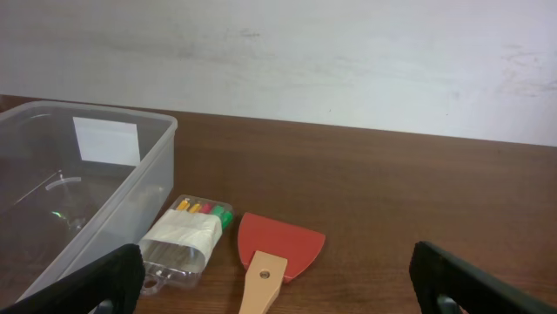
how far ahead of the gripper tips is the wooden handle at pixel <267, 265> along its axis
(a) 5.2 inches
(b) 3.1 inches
a
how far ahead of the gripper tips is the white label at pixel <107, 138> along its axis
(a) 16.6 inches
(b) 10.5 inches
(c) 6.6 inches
b
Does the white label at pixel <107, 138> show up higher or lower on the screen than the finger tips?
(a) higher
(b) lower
a
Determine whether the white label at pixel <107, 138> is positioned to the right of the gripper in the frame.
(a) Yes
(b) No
b
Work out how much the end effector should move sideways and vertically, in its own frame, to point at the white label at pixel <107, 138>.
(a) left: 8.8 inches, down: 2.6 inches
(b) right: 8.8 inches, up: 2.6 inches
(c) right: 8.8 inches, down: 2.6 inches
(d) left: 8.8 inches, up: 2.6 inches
a
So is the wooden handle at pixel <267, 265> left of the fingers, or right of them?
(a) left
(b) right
a
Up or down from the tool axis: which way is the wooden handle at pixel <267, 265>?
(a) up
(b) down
b
